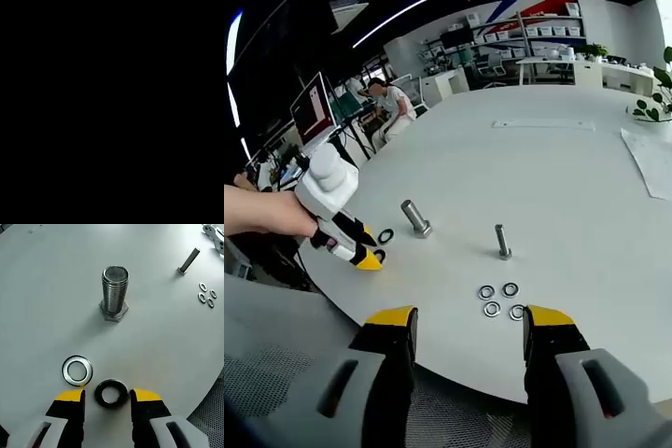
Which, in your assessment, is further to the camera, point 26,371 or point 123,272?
point 26,371

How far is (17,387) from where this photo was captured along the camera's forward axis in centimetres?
11.7

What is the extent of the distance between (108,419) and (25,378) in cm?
12.4

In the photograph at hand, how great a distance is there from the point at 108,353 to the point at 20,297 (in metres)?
0.17

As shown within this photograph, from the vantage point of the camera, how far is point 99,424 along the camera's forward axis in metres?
0.12

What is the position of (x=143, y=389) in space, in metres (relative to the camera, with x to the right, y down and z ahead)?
(0.037, 0.062, 0.124)

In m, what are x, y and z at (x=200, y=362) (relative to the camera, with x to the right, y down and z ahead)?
(0.129, 0.037, 0.131)

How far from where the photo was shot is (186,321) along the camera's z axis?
141 mm

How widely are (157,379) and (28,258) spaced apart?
31.9 centimetres

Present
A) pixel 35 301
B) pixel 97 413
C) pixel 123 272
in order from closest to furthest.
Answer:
pixel 123 272 → pixel 97 413 → pixel 35 301

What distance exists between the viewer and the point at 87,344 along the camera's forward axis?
132 mm

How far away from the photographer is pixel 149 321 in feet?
0.46

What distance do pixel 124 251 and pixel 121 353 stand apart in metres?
0.17

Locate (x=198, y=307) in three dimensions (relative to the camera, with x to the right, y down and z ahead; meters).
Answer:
(0.139, -0.046, 0.146)

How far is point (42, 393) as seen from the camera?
11.9 centimetres

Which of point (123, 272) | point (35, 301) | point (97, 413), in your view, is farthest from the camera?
point (35, 301)

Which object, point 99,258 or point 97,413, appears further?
point 99,258

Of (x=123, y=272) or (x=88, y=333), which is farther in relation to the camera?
(x=88, y=333)

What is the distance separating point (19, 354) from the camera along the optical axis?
0.415 feet

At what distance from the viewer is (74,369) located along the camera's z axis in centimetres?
12.6

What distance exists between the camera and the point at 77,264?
153mm

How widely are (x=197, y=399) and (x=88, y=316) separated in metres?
0.20
